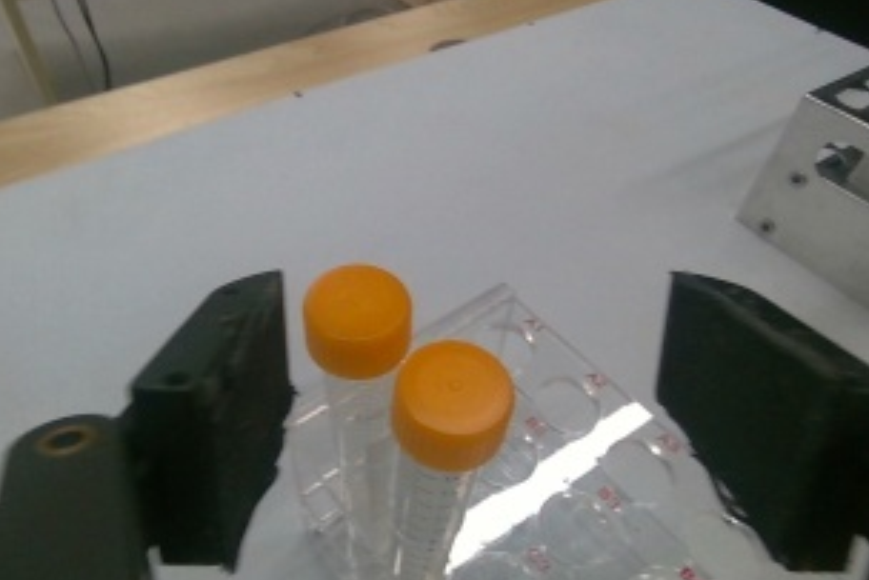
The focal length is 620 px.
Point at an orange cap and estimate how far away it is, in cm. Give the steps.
Pixel: (450, 407)
Edge pixels: (430, 467), (470, 345)
Apparent span = sqrt((470 - 430)**2 + (467 - 345)**2) = 128 px
Real span ~ 2.2 cm
Depth = focal length * real span / apparent span = 620 * 2.2 / 128 = 10.7 cm
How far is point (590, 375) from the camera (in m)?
0.171
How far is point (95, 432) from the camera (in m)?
0.070
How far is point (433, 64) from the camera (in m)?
0.423
